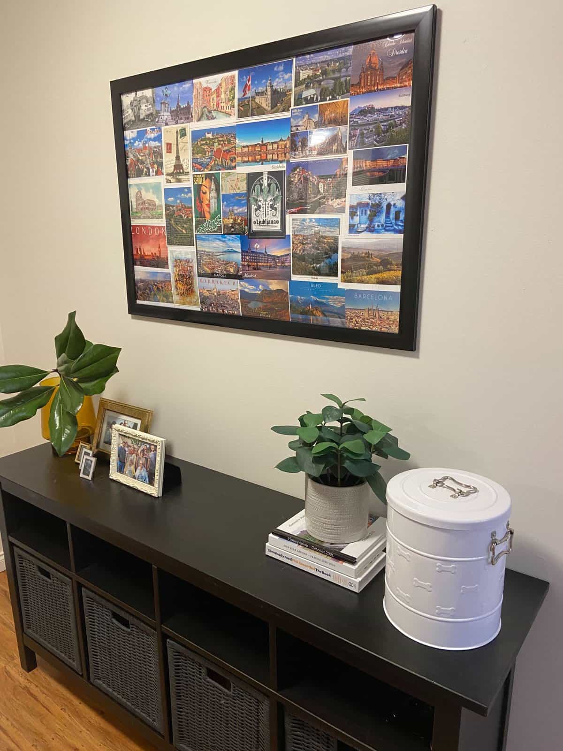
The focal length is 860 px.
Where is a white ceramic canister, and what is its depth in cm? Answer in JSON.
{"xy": [446, 557], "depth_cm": 161.3}
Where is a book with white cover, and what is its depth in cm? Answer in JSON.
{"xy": [329, 572], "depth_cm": 184.5}
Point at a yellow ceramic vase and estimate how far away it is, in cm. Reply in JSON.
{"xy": [81, 417], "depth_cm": 259.6}
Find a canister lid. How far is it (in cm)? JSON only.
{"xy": [441, 499], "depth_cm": 165.7}
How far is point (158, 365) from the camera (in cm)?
249.3
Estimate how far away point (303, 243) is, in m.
2.05
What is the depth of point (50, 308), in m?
2.82
